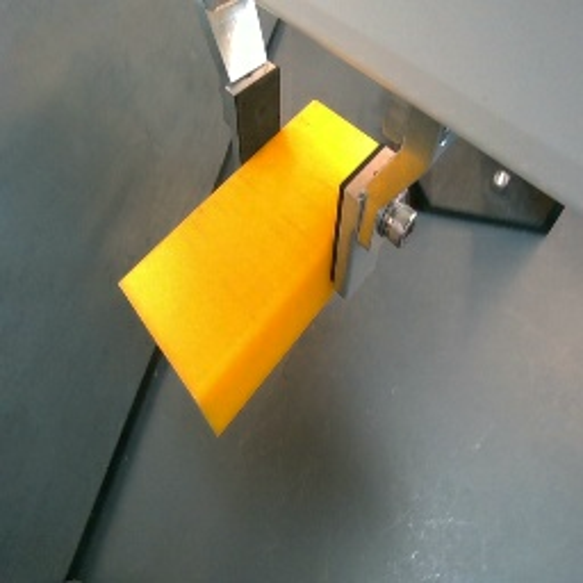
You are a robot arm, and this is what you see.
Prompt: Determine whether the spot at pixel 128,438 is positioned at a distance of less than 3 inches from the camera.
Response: no

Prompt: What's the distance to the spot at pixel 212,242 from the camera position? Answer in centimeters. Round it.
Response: Roughly 13 centimeters from the viewpoint.

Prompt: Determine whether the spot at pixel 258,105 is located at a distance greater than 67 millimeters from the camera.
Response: yes

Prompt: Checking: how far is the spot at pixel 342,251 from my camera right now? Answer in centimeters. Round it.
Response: 13 centimeters from the camera.

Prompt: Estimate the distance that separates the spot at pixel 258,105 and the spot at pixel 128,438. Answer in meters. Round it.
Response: Close to 0.14 meters.

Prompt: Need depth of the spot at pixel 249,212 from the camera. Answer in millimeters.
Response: Around 138 millimeters.

